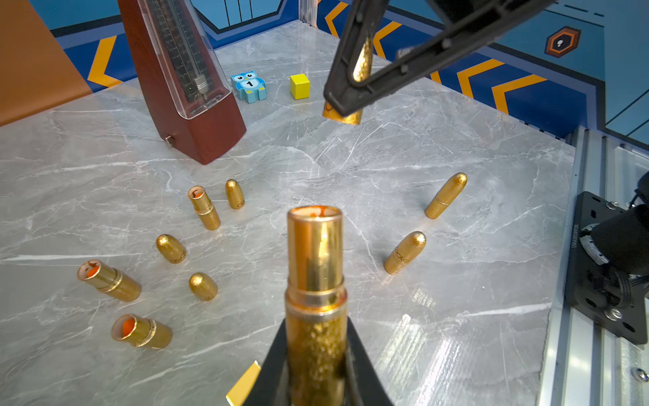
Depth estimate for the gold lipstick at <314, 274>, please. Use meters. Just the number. 0.061
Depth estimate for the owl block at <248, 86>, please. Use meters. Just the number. 0.414
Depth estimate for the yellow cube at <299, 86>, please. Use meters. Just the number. 0.419
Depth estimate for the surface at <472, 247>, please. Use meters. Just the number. 0.288
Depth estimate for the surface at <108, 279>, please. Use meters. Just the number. 0.191
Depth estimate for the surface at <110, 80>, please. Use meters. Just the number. 0.440
